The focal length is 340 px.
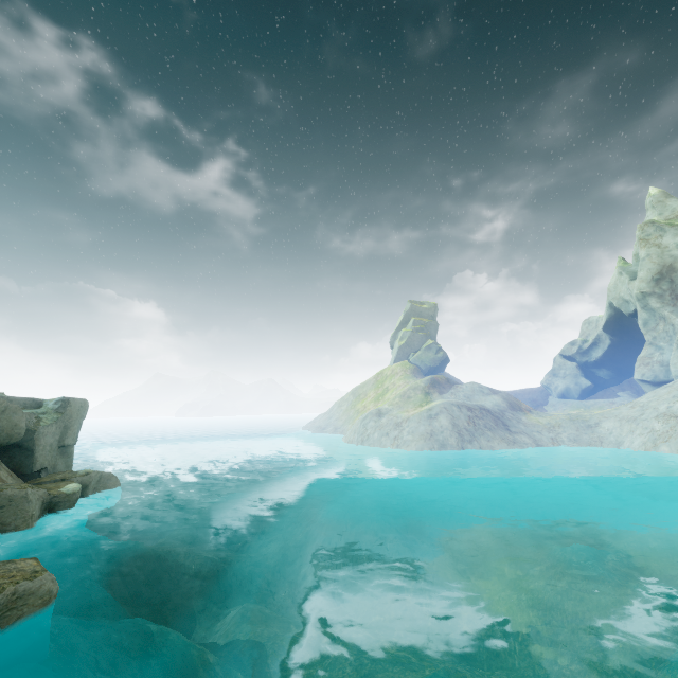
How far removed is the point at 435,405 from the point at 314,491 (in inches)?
618

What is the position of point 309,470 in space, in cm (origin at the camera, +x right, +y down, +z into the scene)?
(-363, 1643, 4222)

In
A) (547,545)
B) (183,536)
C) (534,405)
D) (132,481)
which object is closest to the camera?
(547,545)

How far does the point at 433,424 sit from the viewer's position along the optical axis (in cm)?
3472

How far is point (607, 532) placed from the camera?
21.2 m

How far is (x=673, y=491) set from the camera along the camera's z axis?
951 inches

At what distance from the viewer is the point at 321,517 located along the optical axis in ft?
88.1

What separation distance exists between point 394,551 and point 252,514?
16089 millimetres

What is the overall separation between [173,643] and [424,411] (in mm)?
29064

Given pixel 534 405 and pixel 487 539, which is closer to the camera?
pixel 487 539

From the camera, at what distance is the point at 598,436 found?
32.2 m

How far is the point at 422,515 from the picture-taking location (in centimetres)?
2541

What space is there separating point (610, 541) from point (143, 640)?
2456 cm

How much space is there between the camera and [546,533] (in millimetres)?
21906

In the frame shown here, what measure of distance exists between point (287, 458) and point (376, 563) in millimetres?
32829

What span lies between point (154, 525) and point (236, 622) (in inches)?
1081

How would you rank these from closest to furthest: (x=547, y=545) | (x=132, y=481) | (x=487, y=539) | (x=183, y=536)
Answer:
1. (x=547, y=545)
2. (x=487, y=539)
3. (x=183, y=536)
4. (x=132, y=481)

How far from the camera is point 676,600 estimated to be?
14727mm

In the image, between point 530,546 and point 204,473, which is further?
point 204,473

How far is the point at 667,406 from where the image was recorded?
1170 inches

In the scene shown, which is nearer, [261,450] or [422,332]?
[261,450]

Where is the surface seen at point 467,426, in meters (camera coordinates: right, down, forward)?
(12.86, 8.73, 33.88)

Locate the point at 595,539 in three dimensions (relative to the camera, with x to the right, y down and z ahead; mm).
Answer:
(16104, 12584, 21250)
